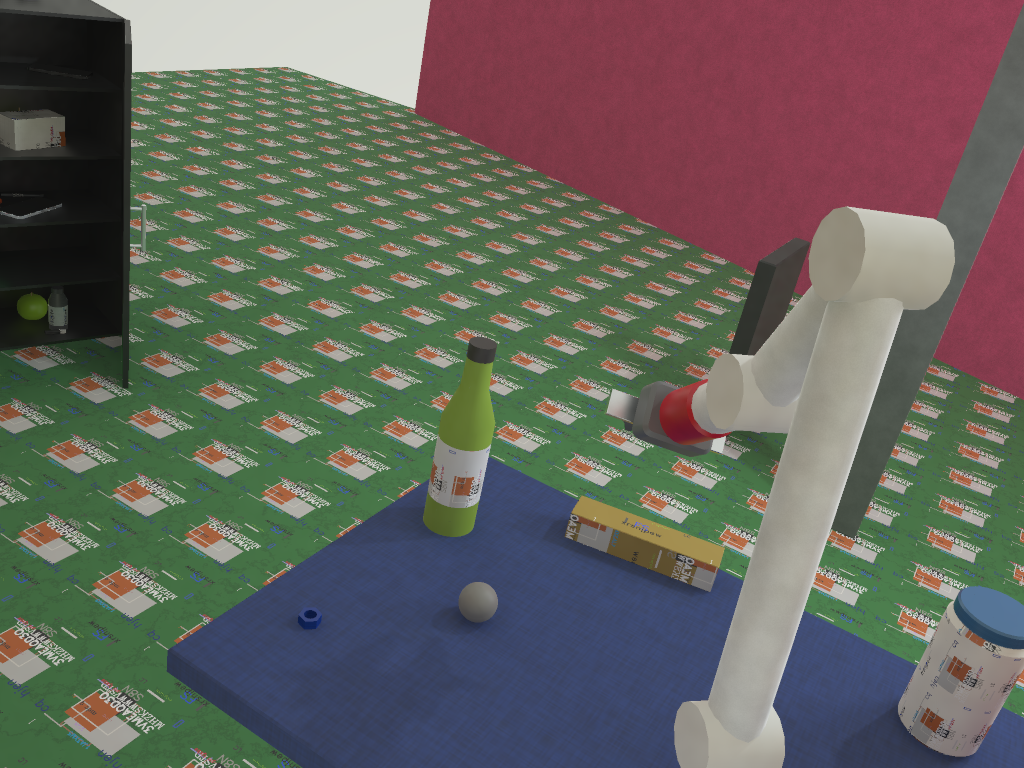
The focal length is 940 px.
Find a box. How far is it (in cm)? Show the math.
Location: (645, 543)
Edge pixels: (570, 516), (717, 570)
Apparent span = √((717 − 570)² + (570 − 516)²) = 157 px
Actual span ≈ 17.5 cm
Distance = focal length × actual span / apparent span = 940 × 17.5 / 157 = 104.8 cm
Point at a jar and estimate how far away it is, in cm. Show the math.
Location: (965, 672)
Edge pixels: (930, 747), (1007, 595)
Apparent span = √((1007 − 930)² + (747 − 595)²) = 170 px
Actual span ≈ 16.4 cm
Distance = focal length × actual span / apparent span = 940 × 16.4 / 170 = 90.7 cm
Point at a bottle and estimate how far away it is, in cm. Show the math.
Location: (462, 446)
Edge pixels: (438, 431), (491, 441)
Apparent span = √((491 − 438)² + (441 − 431)²) = 54 px
Actual span ≈ 5.9 cm
Distance = focal length × actual span / apparent span = 940 × 5.9 / 54 = 102.7 cm
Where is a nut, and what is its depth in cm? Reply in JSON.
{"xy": [309, 614], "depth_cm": 91.0}
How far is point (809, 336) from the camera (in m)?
0.633
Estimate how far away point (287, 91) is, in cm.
593.0
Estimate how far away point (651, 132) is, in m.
4.680
